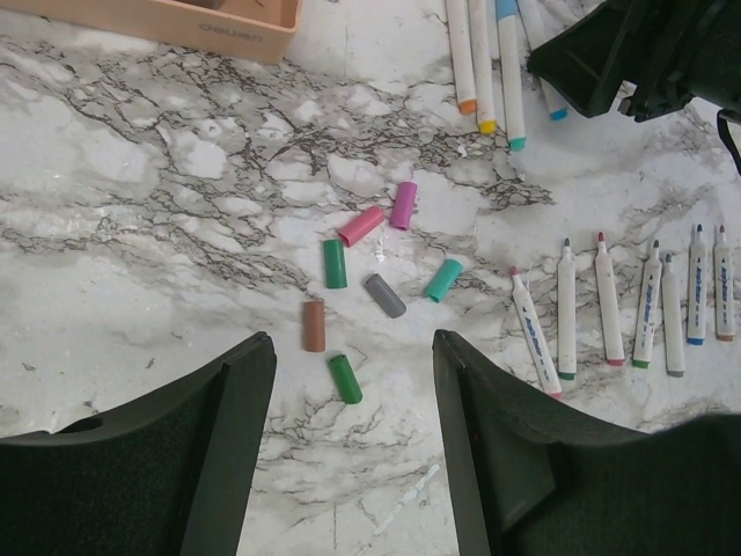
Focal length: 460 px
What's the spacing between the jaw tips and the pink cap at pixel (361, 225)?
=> Approximately 0.146 metres.
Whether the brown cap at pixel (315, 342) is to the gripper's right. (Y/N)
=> N
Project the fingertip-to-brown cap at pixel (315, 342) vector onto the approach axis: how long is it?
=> 0.069 metres forward.
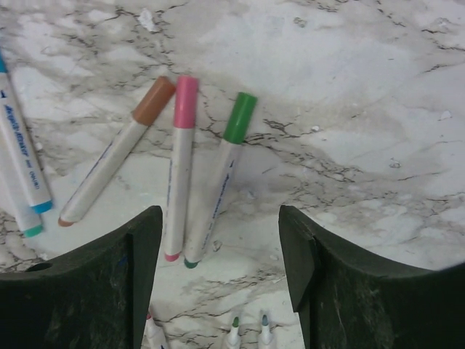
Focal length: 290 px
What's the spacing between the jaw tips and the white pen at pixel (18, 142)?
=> Approximately 0.141 metres.
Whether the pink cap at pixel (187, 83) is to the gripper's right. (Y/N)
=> N
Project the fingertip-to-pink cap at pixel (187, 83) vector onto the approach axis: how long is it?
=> 0.067 metres forward.
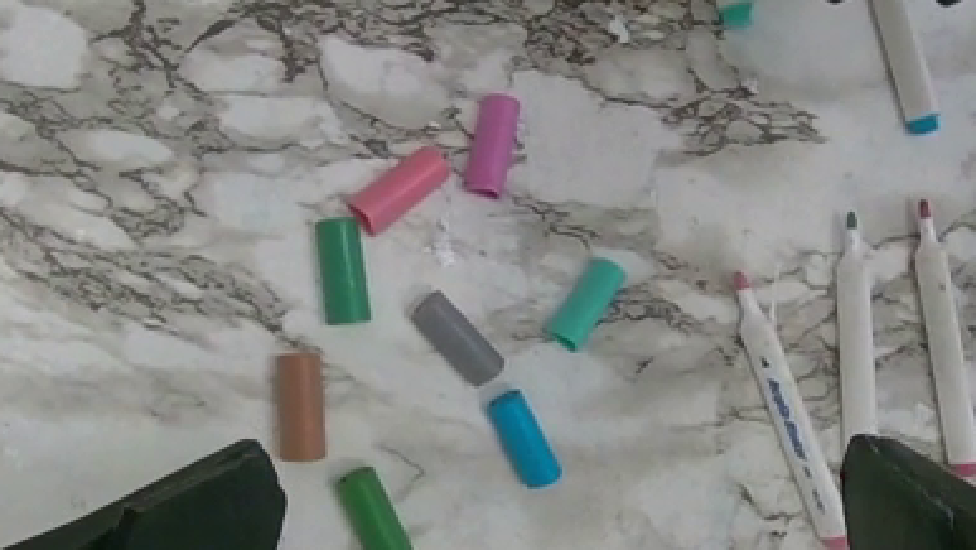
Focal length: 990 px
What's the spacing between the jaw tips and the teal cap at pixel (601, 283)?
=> Approximately 0.174 metres.
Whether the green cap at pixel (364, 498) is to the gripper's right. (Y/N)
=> N
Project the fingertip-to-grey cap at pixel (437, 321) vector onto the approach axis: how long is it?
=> 0.112 metres forward.
